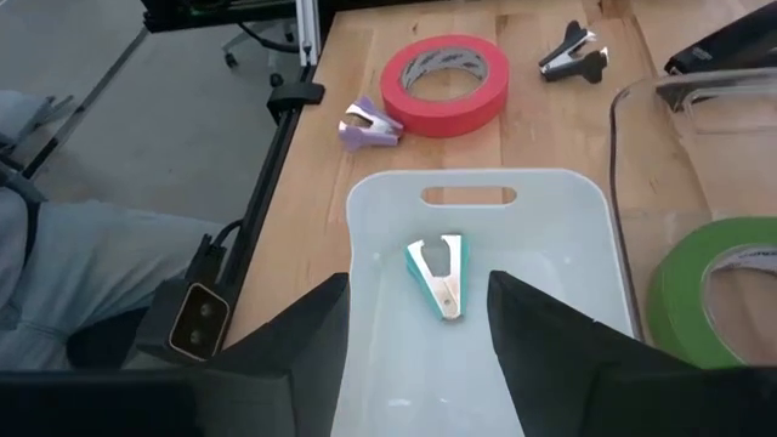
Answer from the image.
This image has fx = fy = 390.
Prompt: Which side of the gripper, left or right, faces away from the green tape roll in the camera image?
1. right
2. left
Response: 2

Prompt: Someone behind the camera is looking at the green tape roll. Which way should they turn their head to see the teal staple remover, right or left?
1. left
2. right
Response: 1

